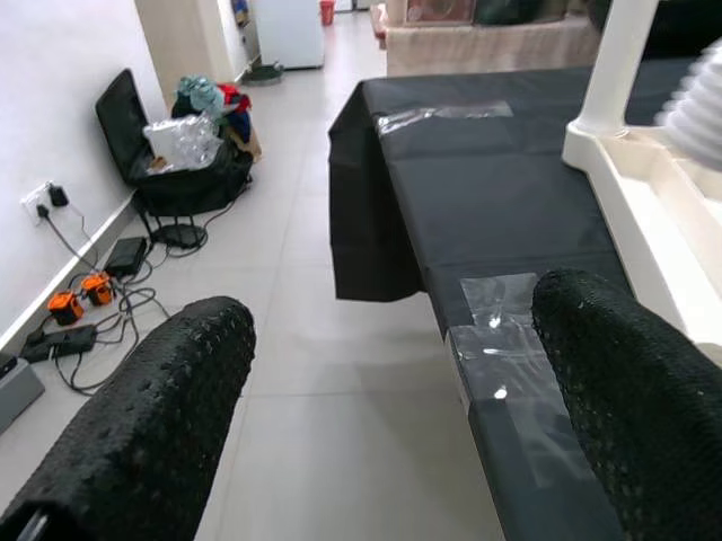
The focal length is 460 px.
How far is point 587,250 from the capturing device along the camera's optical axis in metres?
0.35

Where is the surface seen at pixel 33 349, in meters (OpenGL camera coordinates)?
(-0.846, -0.207, -1.167)

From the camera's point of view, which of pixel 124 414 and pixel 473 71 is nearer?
pixel 124 414

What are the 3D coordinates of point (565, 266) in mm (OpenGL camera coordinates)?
(149, 2, -334)

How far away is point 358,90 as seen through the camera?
2.469 ft

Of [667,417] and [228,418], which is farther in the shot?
[228,418]

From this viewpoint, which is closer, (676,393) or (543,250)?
(676,393)

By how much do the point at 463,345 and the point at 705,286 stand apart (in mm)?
175

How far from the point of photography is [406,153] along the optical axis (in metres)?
0.50

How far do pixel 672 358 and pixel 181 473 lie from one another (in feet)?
0.24

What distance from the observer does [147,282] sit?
144.2 centimetres

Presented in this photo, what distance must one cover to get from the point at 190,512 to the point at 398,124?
1.809 ft

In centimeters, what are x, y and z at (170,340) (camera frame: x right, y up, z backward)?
(-3.1, -1.2, -7.5)

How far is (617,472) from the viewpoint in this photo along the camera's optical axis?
72 millimetres

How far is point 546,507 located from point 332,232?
0.75m

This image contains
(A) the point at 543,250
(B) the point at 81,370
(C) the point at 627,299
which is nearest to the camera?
(C) the point at 627,299

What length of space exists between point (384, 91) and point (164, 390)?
0.70 metres

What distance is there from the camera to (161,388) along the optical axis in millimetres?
65

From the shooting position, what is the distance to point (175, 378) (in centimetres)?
6.8

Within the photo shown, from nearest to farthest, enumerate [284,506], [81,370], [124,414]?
1. [124,414]
2. [284,506]
3. [81,370]

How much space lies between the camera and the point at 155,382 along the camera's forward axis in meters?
0.07

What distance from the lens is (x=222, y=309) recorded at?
90 millimetres

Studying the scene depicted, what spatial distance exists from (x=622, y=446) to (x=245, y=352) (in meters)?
0.07
